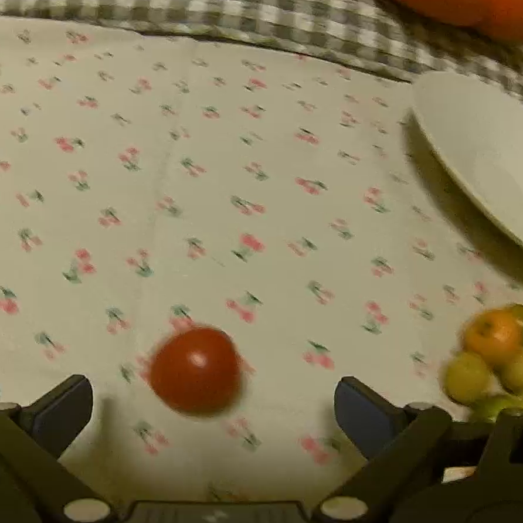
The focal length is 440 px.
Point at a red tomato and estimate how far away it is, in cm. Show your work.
Position in the image: (196, 370)
Opposite edges: (155, 392), (236, 353)
Span in the image = √((236 - 155)² + (392 - 353)²) = 90 px
True span ≈ 3.6 cm
Distance = focal length · true span / span in the image = 440 · 3.6 / 90 = 17.6 cm
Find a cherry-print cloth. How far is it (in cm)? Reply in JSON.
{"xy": [98, 190], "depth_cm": 23.8}
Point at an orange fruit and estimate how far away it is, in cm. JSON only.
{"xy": [492, 336], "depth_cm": 19.6}
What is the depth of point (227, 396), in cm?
17.4
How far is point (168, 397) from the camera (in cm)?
17.1
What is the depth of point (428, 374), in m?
0.21
